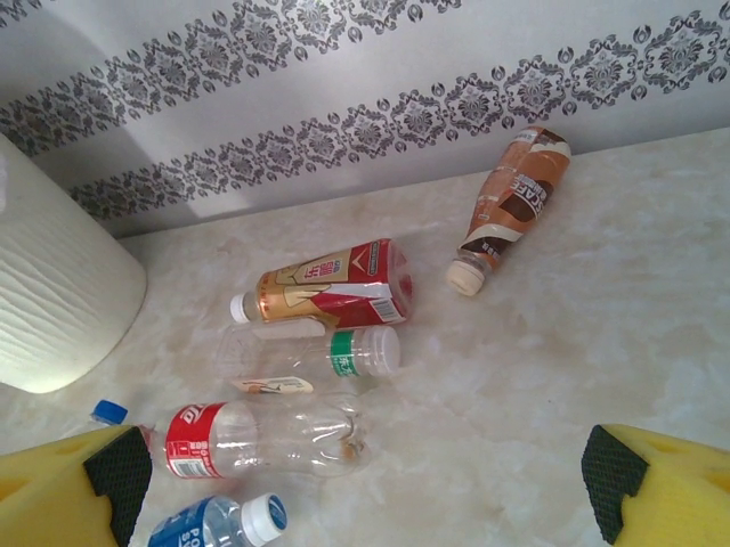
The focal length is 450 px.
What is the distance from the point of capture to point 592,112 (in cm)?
43.8

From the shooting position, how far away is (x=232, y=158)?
57.4cm

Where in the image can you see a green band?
(343,353)

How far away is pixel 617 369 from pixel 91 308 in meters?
0.553

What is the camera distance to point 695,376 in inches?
11.70

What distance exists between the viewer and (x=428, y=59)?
0.427 meters

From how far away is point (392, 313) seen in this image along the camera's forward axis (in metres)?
0.393

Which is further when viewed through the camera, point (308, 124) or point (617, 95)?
point (308, 124)

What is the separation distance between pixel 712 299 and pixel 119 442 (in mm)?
382

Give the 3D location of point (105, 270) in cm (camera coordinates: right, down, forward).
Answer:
(-32.5, -1.0, 55.7)

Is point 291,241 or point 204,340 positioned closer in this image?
point 204,340

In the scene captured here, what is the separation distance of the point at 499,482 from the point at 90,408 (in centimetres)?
46.5

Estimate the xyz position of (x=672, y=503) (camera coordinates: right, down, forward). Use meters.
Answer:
(0.047, 0.035, 0.068)

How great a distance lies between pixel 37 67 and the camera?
0.510 metres

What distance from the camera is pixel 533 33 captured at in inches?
15.44

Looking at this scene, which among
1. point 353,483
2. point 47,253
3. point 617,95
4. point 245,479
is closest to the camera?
point 353,483

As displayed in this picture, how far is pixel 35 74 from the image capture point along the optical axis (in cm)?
51.8

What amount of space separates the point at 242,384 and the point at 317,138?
0.291 m
